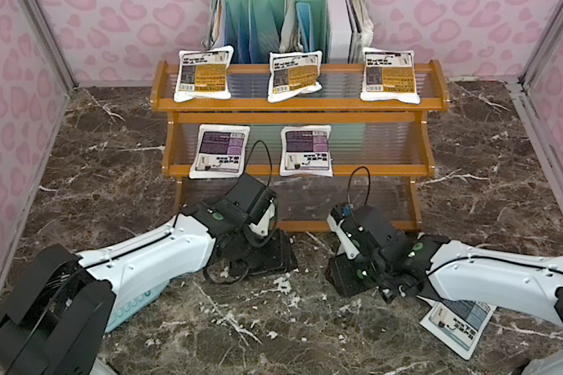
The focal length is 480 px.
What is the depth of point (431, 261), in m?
0.628
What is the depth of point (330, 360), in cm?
81.8
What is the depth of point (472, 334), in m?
0.837
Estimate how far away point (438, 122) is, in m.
1.157
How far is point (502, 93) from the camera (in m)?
1.219
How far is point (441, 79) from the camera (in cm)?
81.1
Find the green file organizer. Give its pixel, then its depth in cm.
(332, 18), 97.6 cm
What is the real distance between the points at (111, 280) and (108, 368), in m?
0.190
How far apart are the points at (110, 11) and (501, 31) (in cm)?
93.5
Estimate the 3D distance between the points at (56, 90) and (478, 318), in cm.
109.0
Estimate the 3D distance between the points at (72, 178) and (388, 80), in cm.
71.1
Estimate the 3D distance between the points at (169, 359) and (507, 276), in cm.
57.2
